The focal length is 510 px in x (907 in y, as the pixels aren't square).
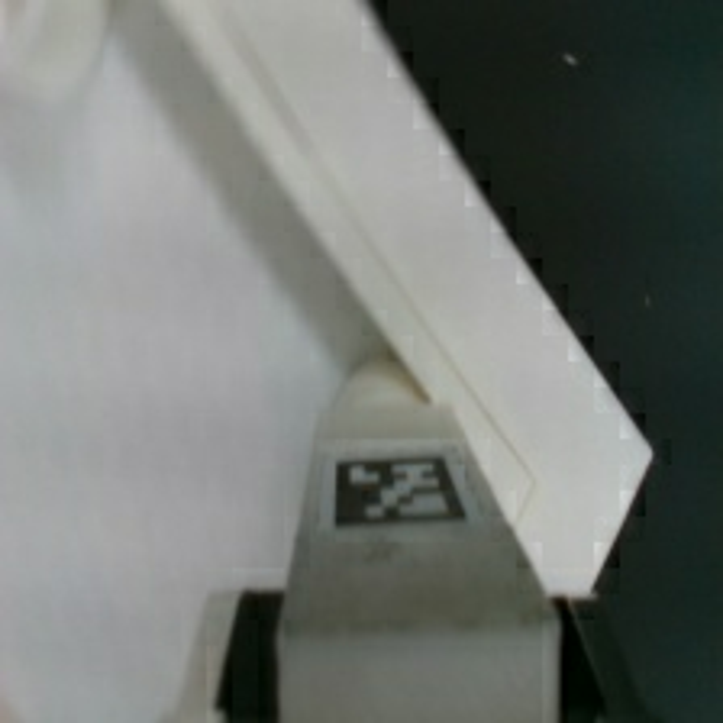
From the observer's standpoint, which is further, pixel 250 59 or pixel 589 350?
pixel 589 350

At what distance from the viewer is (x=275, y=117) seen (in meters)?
0.12

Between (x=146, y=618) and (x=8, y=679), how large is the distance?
4.7 cm

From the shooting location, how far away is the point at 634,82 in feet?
0.46

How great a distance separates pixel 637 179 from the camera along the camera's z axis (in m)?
0.14

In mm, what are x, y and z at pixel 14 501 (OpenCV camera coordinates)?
(-106, 25, 153)

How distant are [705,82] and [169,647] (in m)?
0.18

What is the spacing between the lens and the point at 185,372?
0.486ft

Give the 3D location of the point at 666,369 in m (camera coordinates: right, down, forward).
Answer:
(0.086, 0.002, 0.147)

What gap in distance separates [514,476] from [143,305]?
10.5cm

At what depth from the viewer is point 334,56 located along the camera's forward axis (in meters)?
0.11

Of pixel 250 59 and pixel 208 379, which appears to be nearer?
pixel 250 59

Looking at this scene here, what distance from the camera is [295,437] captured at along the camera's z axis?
14.9cm

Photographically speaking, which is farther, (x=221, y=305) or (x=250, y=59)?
(x=221, y=305)

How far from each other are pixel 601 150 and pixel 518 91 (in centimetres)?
2.5

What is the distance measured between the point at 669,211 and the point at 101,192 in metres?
0.16

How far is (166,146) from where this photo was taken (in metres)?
0.14

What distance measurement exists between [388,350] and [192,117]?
0.215 feet

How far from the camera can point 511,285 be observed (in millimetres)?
118

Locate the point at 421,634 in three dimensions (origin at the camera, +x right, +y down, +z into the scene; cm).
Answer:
(0.6, 1.8, 5.9)

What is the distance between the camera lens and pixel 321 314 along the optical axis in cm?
14.6
